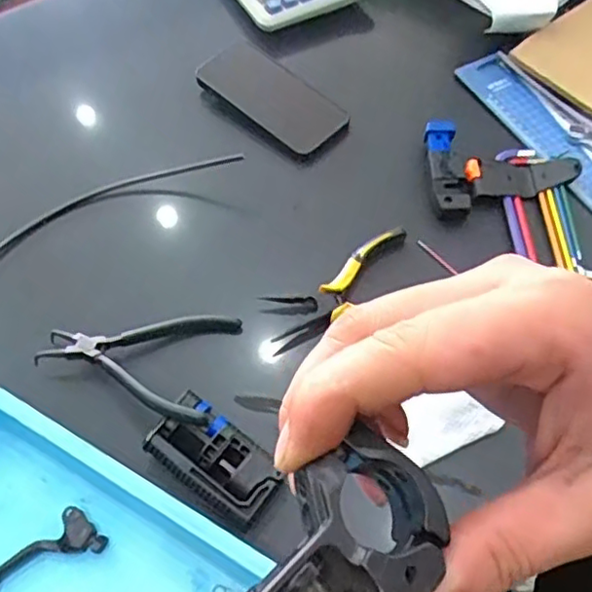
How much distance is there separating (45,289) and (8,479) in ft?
0.613

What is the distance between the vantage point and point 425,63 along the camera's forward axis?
743 mm

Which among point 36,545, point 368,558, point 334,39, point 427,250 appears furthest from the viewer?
point 334,39

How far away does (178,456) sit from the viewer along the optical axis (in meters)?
0.460

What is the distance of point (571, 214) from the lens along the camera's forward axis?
1.970 ft

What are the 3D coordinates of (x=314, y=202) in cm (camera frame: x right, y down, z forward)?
(1.8, -9.2, 62.2)

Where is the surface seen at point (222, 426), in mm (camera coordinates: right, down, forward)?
(-55, 98, 473)

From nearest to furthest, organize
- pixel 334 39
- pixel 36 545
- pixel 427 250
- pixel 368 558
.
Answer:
pixel 368 558 < pixel 36 545 < pixel 427 250 < pixel 334 39

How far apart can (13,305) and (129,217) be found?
13.4 cm

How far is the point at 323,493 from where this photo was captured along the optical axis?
152 mm

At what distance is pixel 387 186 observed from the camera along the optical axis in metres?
0.608

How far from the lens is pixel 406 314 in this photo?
16.6cm

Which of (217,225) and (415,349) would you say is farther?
(217,225)

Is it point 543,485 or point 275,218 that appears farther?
point 275,218

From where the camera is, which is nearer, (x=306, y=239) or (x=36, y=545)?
(x=36, y=545)

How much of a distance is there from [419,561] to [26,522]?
15.85 inches

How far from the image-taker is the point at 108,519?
0.461 meters

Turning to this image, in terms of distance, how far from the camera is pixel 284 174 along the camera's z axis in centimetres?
62.8

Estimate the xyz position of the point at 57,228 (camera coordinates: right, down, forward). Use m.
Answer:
(-0.221, -0.063, 0.589)

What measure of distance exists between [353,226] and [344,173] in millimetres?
52

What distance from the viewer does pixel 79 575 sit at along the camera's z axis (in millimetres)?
442

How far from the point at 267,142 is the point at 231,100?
6.2cm

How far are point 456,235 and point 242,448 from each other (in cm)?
28.6
